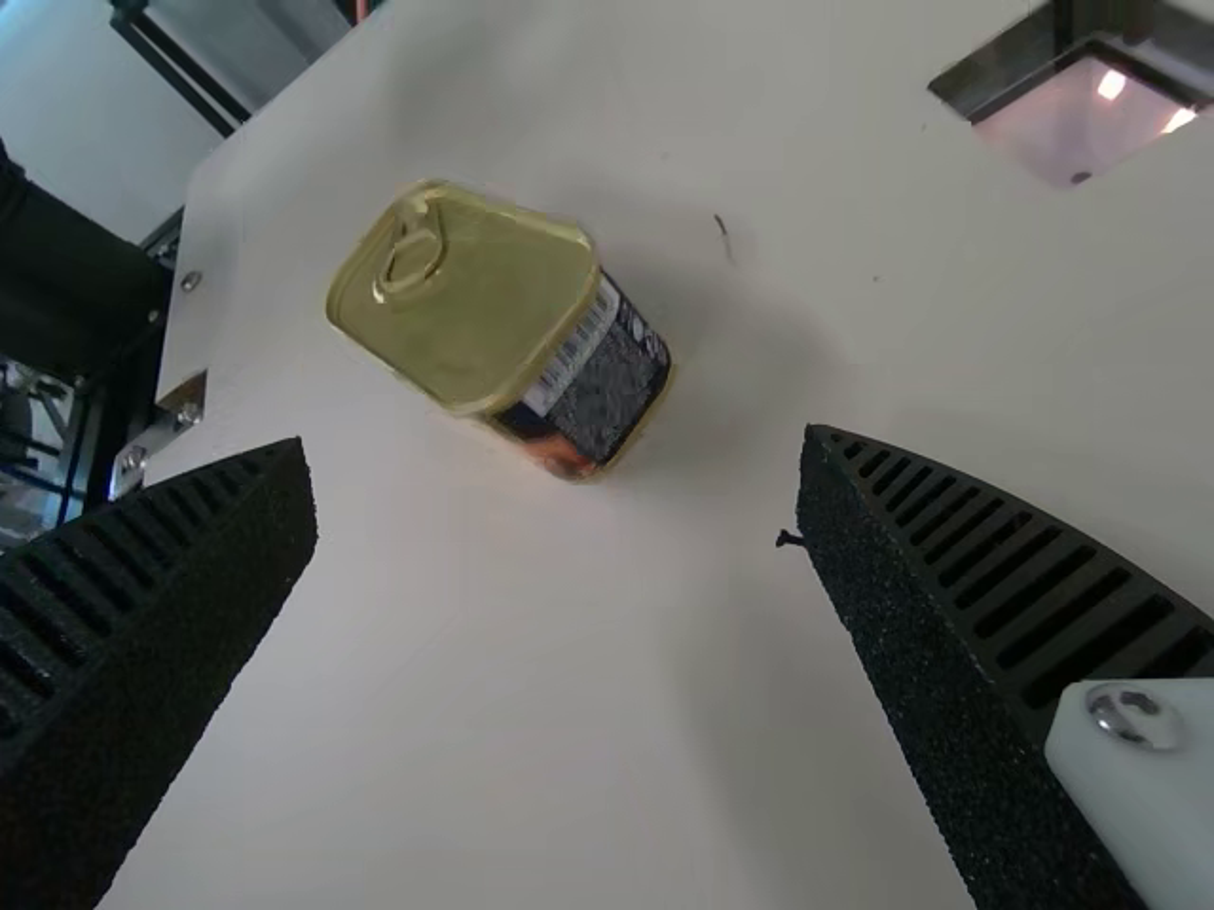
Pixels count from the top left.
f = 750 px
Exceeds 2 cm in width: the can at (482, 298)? yes
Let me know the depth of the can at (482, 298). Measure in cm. About 19.8 cm.
